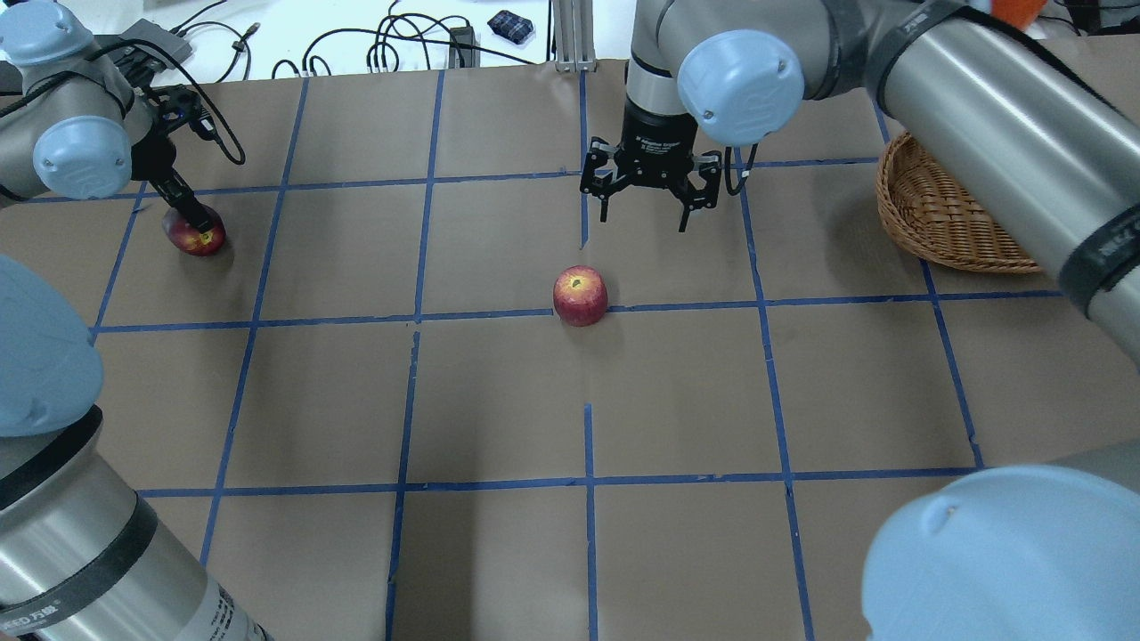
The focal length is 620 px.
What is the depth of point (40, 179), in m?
0.58
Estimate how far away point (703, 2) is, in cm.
44.3
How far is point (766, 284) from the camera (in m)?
0.89
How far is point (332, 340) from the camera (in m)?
0.89
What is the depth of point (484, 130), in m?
1.03
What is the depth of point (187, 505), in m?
0.80
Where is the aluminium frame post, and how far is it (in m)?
(573, 19), 0.973 m
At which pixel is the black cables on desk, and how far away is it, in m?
(405, 42), 1.229 m
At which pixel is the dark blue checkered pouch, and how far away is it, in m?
(513, 28), 1.211 m
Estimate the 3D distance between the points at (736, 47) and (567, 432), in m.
0.53
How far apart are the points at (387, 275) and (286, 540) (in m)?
0.38
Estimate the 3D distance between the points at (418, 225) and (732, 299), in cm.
48.4
